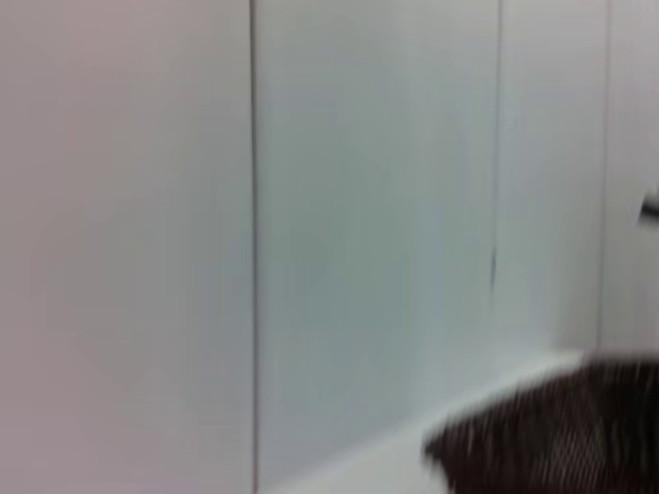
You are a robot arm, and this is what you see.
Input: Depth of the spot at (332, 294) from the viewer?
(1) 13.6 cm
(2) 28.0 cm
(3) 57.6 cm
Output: (3)
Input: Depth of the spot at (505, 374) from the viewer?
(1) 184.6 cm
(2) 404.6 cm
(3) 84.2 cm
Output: (3)
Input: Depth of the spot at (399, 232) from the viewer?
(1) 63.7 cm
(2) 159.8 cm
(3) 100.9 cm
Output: (1)
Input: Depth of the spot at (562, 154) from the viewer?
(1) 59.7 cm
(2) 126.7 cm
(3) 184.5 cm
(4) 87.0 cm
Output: (4)
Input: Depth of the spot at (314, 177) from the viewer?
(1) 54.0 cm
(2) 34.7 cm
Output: (1)
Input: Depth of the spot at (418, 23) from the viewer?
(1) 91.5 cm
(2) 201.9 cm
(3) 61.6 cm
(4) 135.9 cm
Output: (3)
